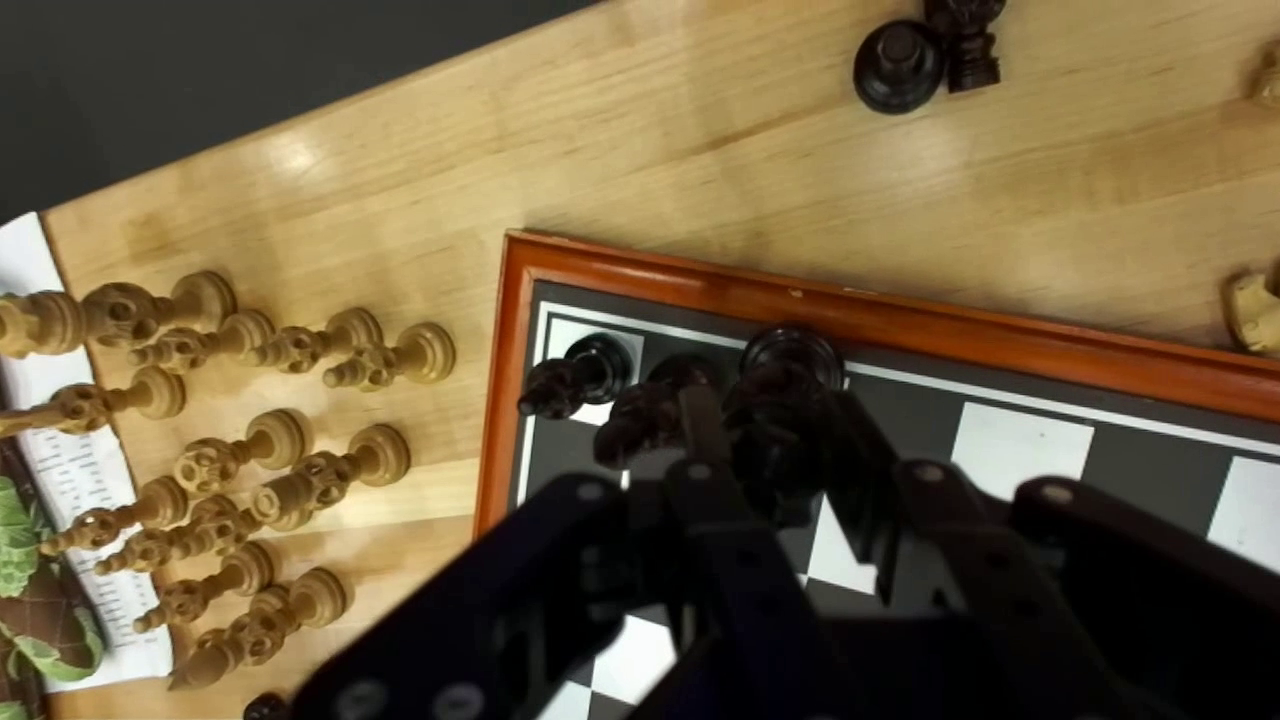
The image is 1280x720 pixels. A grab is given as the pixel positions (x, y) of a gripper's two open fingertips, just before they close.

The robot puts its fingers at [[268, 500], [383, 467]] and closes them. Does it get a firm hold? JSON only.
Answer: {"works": true}

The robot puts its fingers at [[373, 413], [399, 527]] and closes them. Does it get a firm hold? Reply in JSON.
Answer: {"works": false, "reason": "misses"}

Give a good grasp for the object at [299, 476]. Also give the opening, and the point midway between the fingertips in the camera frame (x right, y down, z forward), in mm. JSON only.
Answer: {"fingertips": [[308, 424], [335, 534]], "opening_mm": 49, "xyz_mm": [-138, 52, 317]}

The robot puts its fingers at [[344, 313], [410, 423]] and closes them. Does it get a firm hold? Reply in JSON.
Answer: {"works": true}

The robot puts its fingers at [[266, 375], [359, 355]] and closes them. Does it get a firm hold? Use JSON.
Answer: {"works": false, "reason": "finger_hits_object"}

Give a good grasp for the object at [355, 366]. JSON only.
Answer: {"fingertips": [[369, 291], [386, 438]]}

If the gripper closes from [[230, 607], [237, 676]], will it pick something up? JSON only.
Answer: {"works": true}

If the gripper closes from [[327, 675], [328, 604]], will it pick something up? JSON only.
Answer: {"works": false, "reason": "misses"}

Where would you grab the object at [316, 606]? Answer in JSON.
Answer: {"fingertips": [[225, 604], [271, 681]]}

